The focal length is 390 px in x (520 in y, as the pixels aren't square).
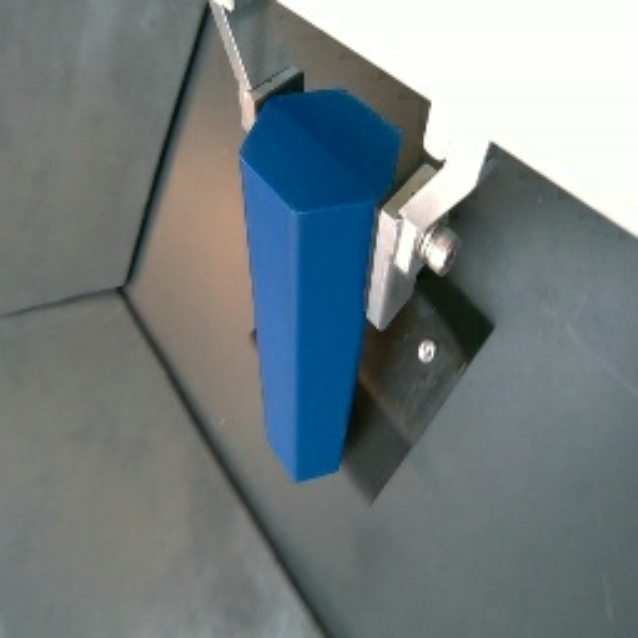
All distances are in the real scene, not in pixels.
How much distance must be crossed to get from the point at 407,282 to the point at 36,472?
389mm

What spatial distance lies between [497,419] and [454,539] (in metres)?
0.069

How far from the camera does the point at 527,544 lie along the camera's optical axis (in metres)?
0.228

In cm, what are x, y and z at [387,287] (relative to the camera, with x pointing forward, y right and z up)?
(12.0, 2.3, 0.7)

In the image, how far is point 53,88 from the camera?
328mm

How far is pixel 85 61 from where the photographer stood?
0.321m

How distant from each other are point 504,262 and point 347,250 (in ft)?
0.467

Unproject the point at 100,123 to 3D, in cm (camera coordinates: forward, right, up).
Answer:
(34.2, -18.7, 13.0)

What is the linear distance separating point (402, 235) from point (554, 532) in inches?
7.67

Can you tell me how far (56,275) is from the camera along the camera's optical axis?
40.3cm

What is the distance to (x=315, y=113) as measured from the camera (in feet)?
0.411

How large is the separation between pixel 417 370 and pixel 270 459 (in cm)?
15.5

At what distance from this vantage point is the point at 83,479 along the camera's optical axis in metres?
0.355

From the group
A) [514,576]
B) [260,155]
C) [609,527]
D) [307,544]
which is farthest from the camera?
[307,544]

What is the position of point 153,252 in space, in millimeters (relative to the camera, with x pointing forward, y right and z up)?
(389, -159, 50)

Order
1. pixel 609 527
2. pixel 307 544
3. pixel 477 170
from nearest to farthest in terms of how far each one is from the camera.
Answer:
pixel 477 170 < pixel 609 527 < pixel 307 544

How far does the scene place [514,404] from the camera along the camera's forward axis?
22.4cm

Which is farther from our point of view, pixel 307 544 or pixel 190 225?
pixel 190 225

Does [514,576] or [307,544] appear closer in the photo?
[514,576]

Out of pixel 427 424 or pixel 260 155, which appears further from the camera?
pixel 427 424

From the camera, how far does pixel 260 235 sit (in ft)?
0.410

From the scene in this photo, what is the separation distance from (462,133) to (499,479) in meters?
0.198

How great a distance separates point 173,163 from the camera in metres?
0.359
